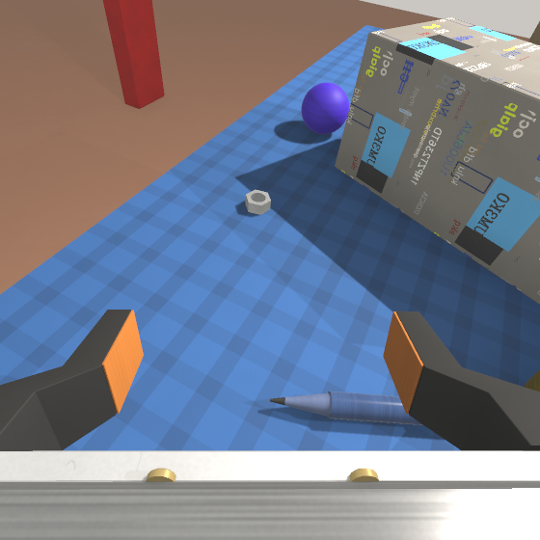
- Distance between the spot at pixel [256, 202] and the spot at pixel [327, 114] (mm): 120
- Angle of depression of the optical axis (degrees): 48
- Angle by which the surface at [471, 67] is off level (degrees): 2
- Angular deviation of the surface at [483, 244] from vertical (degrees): 0
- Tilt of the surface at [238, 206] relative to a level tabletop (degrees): 0
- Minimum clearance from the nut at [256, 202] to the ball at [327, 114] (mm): 103
